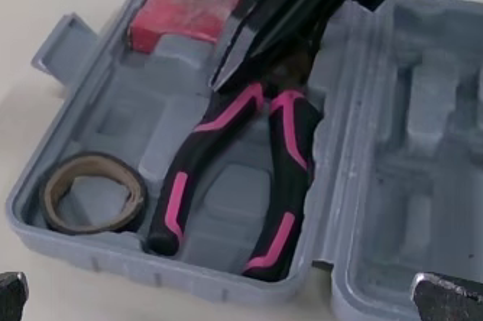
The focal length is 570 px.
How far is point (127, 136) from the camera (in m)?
0.26
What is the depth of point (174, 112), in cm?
26.6
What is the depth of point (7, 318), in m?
0.09
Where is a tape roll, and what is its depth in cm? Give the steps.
Location: (101, 165)
Opposite edges: (41, 194), (146, 194)
Size in pixels = 146 − 41 = 105 px
Actual size ≈ 4.3 cm
Depth = focal length × actual size / size in pixels = 570 × 4.3 / 105 = 23.3 cm
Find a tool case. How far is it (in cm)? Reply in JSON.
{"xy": [407, 198], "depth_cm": 23.5}
